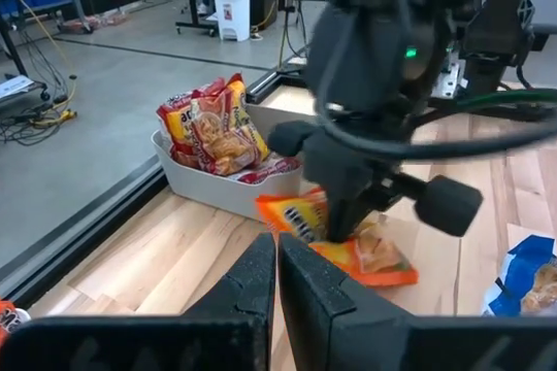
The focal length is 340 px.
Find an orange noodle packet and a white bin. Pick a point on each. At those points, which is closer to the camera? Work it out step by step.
Orange noodle packet: pixel (367, 257), depth ≈ 31.2 cm
White bin: pixel (234, 26), depth ≈ 423.4 cm
Compare the depths: 31.2 < 423.4
Answer: orange noodle packet
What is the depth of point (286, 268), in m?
0.09
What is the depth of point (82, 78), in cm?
340.5
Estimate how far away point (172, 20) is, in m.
5.12
